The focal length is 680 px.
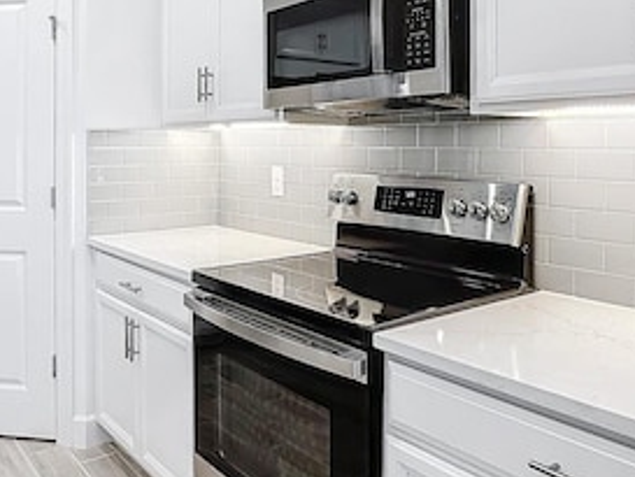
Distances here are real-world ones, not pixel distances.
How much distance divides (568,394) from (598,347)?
293 millimetres

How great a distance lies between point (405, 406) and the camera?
1.44 m

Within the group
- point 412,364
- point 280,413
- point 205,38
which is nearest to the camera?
point 412,364

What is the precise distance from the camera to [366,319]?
153cm

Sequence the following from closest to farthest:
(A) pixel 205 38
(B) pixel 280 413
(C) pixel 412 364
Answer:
(C) pixel 412 364 → (B) pixel 280 413 → (A) pixel 205 38

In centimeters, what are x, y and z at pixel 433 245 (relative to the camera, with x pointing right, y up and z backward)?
(34, -1, -201)

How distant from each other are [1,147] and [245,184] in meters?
1.06

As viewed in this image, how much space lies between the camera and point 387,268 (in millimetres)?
2105

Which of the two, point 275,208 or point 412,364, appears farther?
point 275,208

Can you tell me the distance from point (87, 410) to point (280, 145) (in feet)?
4.54

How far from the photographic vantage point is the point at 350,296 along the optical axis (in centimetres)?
175

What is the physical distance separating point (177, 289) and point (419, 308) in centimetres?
92

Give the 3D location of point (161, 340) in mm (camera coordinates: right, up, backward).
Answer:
(-527, -331, -2365)

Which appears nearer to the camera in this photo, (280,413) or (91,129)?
(280,413)

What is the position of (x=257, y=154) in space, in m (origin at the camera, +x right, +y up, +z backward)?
(-0.27, 0.38, -2.96)

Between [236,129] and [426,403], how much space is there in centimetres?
194

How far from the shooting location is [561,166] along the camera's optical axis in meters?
1.78

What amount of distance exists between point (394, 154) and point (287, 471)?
104cm

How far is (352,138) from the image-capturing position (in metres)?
2.43

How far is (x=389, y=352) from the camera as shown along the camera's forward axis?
57.0 inches

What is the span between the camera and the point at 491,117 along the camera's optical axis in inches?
75.7

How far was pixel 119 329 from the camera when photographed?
107 inches

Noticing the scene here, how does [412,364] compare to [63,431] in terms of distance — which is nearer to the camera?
[412,364]
